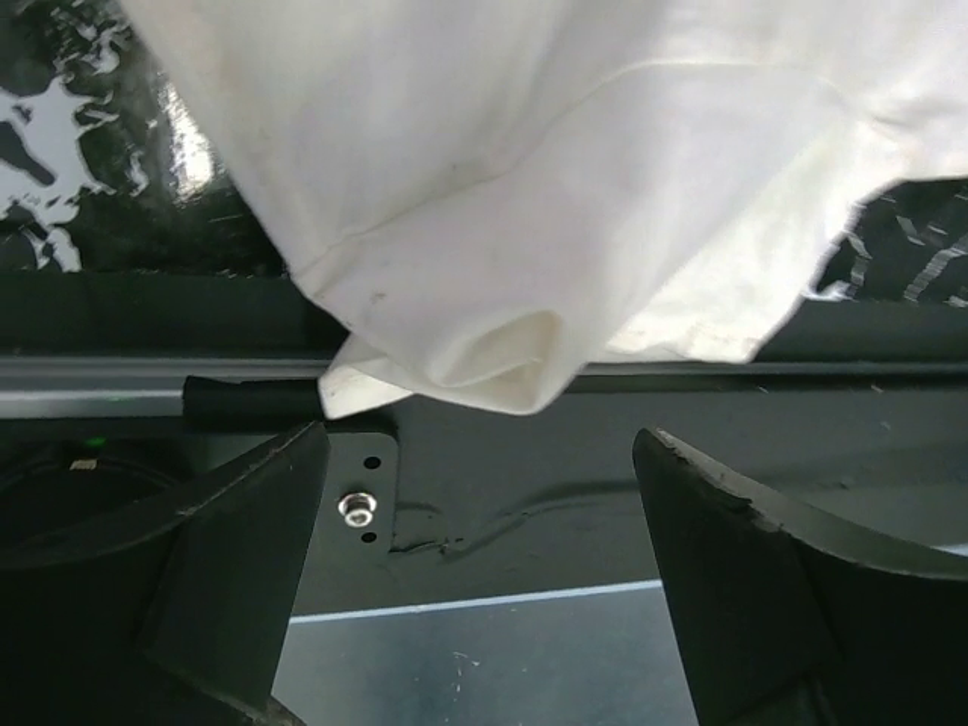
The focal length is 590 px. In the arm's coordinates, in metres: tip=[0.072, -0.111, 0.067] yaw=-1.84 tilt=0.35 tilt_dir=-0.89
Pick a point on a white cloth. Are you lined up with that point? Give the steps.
White cloth: at (522, 189)
Going straight down, the gripper lands at: (464, 398)
Gap right in the image ≈ 0.019 m
Gap up in the image ≈ 0.052 m
Image right, in the arm's axes = (cos(yaw), sin(yaw)) = (cos(-1.84), sin(-1.84)) = (-0.266, -0.964)
Image up, in the arm's axes = (-sin(yaw), cos(yaw)) = (0.964, -0.266)
Move = gap right × image right + gap up × image up = 0.019 × (-0.266, -0.964) + 0.052 × (0.964, -0.266) = (0.045, -0.032) m
Target = tip + move = (0.072, -0.111) + (0.045, -0.032) = (0.117, -0.143) m
Length of the move = √(0.045² + (-0.032)²) = 0.055 m
Lined up (within 0.02 m)? 0.055 ≥ 0.02, so no
